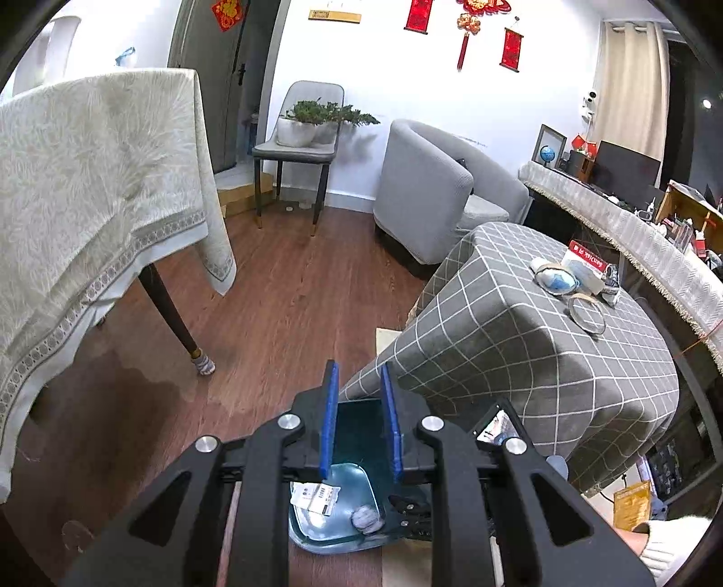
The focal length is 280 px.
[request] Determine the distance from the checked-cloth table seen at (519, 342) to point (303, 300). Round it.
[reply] 83 centimeters
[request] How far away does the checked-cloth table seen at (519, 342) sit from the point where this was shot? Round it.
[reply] 27 centimeters
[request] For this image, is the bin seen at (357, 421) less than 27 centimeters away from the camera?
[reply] No
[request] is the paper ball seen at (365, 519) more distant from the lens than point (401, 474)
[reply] Yes
